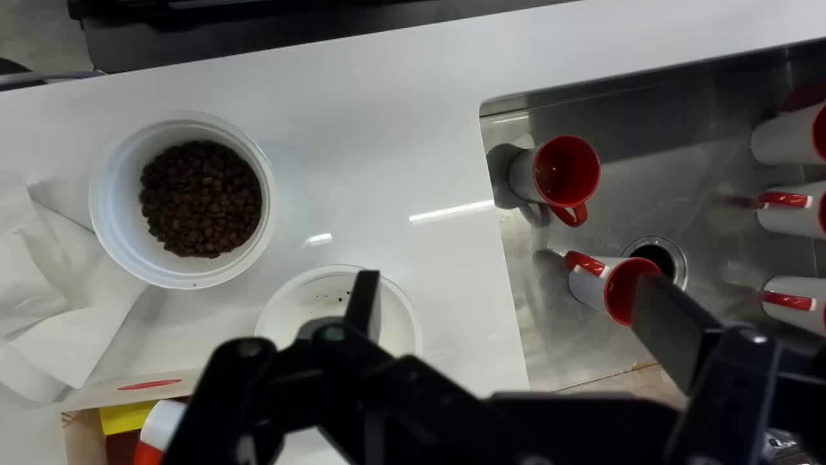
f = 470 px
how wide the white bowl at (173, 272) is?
6.7 inches
